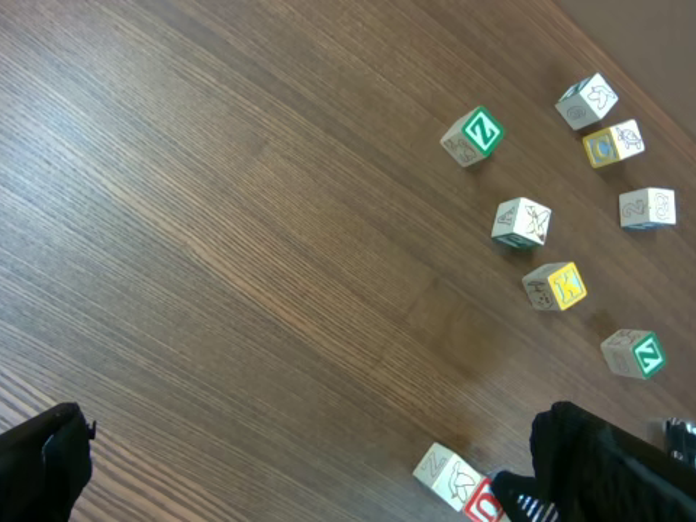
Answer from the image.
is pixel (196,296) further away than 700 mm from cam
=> No
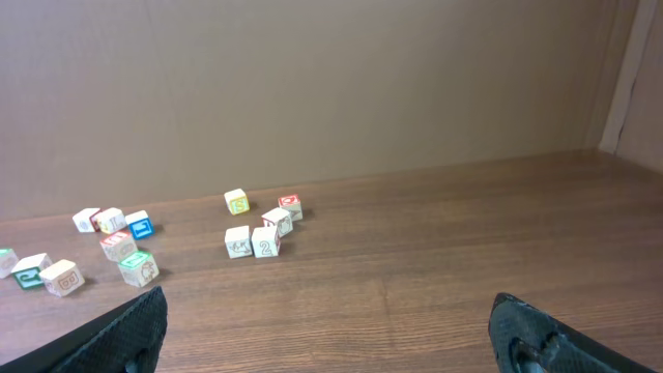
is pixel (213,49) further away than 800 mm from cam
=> No
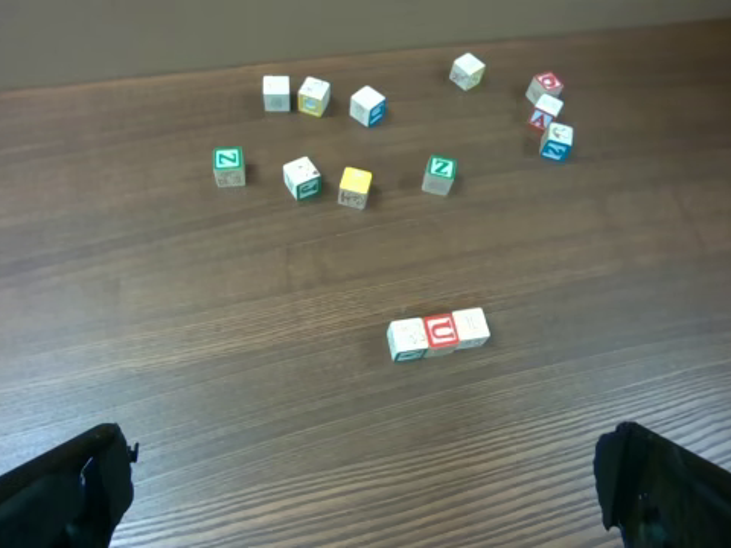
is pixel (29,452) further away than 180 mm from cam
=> Yes
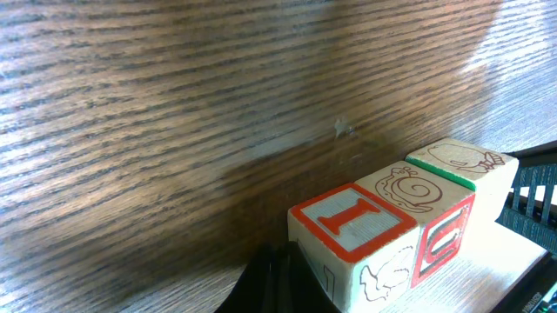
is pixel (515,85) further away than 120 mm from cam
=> Yes
